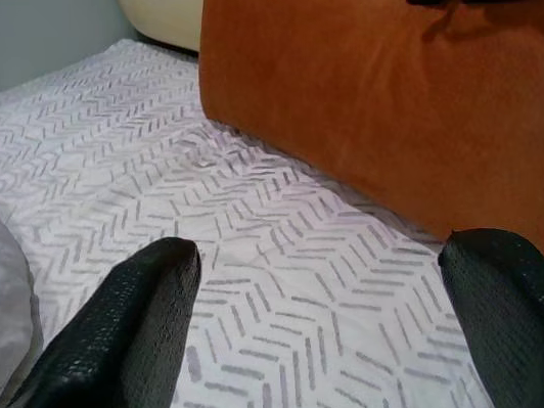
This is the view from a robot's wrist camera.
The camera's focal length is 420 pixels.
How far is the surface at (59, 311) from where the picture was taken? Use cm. 36.3
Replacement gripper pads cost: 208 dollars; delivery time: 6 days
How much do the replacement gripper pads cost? 208 dollars
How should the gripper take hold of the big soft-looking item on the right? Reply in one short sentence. Pinch a fold or edge of its fabric gently and lift slowly.
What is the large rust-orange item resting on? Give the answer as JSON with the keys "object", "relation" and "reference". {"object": "rust-orange cushion-like item", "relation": "on", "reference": "white patterned fabric"}
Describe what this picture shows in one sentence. Two black gripper fingers reach over a white fabric surface with a grey dashed zigzag pattern, where a large rust-orange cushion-like object stands with a cream object behind it and a pale grey rounded object at the left edge.
